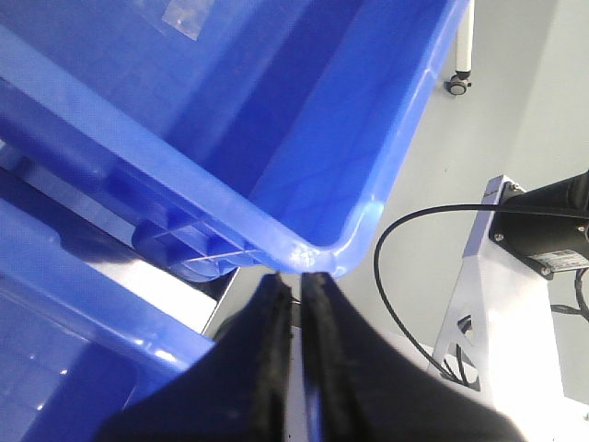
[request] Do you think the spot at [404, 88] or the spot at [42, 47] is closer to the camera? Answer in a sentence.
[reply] Of the spot at [404, 88] and the spot at [42, 47], the shallower in depth is the spot at [404, 88].
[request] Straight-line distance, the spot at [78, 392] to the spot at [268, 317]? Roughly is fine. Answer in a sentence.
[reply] A straight line from the spot at [78, 392] to the spot at [268, 317] would be 0.25 m long.
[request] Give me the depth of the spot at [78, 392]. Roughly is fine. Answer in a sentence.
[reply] The distance from the camera to the spot at [78, 392] is 0.28 m.
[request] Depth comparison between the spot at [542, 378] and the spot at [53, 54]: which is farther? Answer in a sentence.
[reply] Given the spot at [542, 378] and the spot at [53, 54], the farther one from the lens is the spot at [542, 378].
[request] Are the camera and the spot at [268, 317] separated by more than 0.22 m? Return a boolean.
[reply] false
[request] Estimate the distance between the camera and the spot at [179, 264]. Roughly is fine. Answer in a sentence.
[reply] Relative to the camera, the spot at [179, 264] sits at a depth of 0.31 m.
